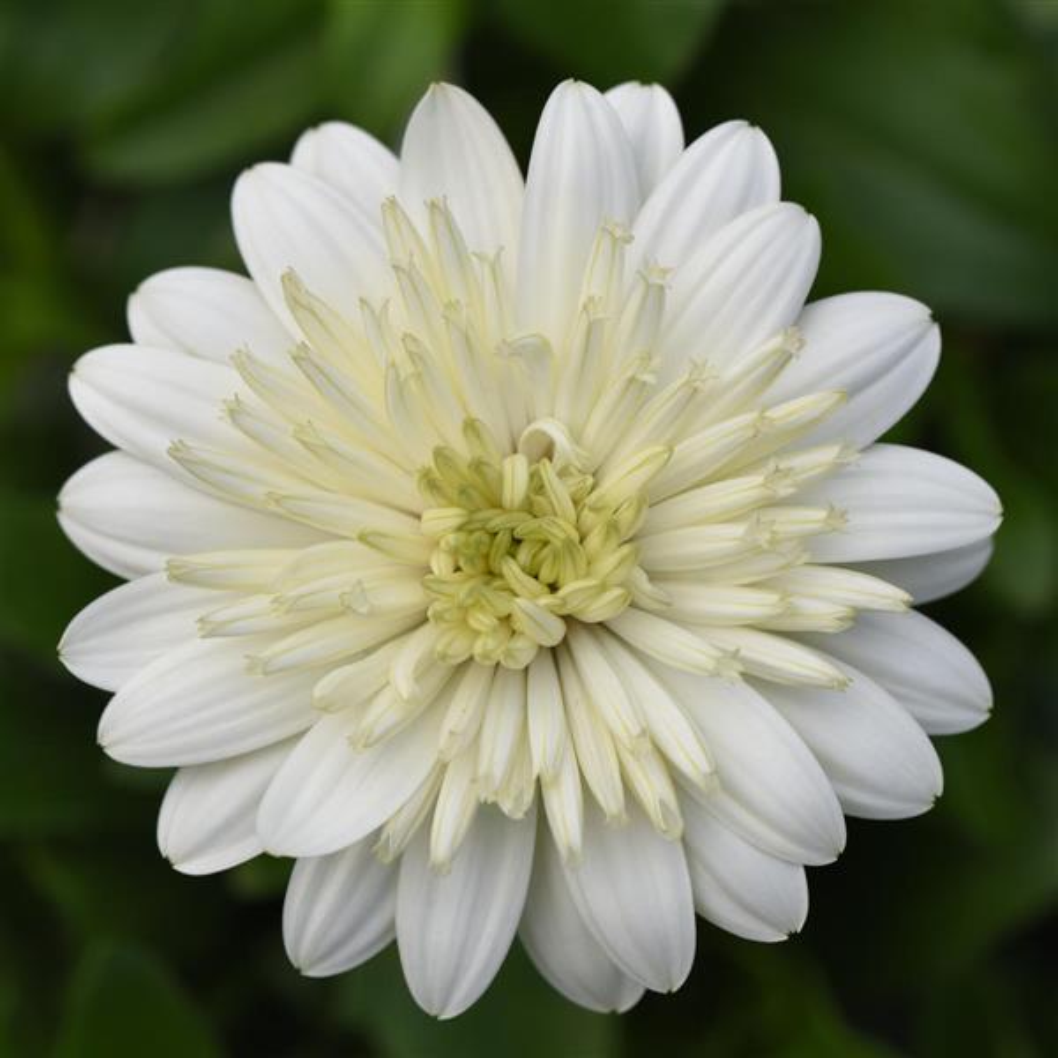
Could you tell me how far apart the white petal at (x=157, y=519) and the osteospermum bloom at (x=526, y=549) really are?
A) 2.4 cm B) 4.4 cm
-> A
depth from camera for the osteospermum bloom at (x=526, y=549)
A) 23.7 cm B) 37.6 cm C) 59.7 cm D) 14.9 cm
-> D
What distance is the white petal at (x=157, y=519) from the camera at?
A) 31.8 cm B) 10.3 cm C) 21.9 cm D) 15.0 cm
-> D
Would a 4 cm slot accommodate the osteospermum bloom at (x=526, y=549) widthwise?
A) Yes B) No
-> B
